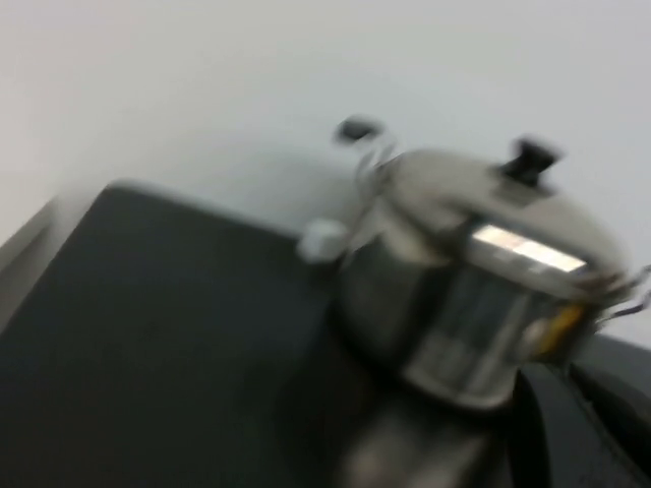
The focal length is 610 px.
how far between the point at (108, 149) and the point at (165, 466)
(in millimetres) 382 millimetres
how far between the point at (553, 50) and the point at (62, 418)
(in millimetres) 524 millimetres
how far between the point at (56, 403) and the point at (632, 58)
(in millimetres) 580 millimetres
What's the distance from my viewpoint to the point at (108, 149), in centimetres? 61.5 centimetres
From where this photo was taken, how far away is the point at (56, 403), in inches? 13.3 inches
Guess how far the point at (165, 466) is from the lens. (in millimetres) 327 millimetres
